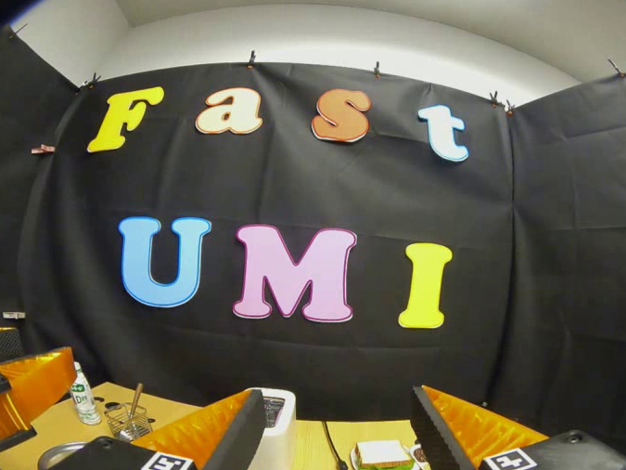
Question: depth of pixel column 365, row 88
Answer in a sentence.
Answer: Judging by eye, pixel column 365, row 88 is 43.5 inches from the camera.

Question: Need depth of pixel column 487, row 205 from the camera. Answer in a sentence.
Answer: In camera coordinates, pixel column 487, row 205 has a depth of 39.5 inches.

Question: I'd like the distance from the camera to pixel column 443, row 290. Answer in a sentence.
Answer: From where the picture was taken, pixel column 443, row 290 is about 36.6 inches away.

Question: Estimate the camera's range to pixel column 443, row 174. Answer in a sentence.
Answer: The image puts pixel column 443, row 174 at a depth of 40.1 inches.

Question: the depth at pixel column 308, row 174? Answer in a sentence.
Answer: The camera sees pixel column 308, row 174 at a depth of 39.0 inches.

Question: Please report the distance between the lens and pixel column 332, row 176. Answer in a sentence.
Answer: The camera is separated from pixel column 332, row 176 by 39.1 inches.

